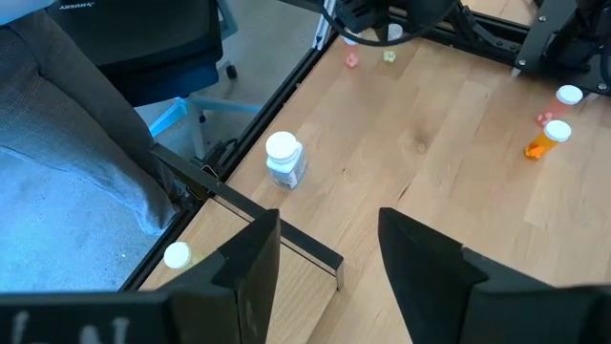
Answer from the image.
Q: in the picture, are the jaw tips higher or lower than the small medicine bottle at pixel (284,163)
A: lower
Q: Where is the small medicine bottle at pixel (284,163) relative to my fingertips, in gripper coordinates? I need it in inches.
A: left by 1.4 inches, down by 2.9 inches, forward by 10.7 inches
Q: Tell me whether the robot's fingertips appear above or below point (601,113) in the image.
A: below
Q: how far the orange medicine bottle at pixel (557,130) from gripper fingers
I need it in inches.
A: 15.9 inches
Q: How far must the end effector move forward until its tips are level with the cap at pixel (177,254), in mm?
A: 166 millimeters
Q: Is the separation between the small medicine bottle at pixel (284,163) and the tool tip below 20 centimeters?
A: no
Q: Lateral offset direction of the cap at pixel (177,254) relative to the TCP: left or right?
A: left
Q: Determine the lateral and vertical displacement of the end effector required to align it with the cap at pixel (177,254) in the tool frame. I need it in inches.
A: left by 5.5 inches, down by 5.3 inches
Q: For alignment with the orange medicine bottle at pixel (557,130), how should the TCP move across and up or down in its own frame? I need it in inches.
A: right by 11.7 inches, down by 1.2 inches
